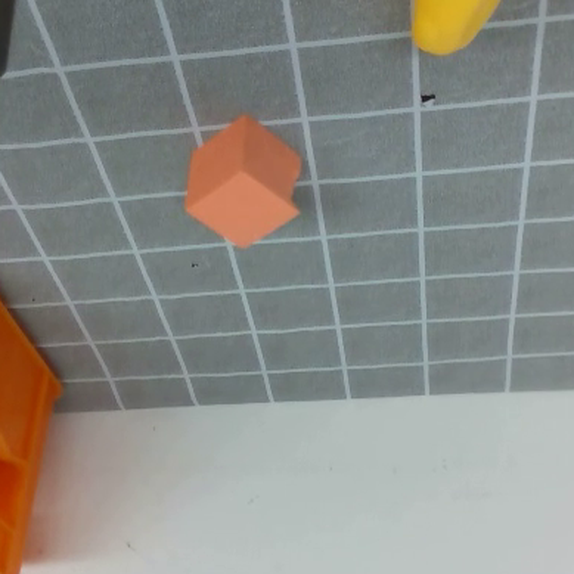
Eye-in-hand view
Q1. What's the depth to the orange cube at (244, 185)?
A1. Around 36.9 centimetres.

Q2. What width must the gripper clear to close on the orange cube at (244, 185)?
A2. 5.4 centimetres wide.

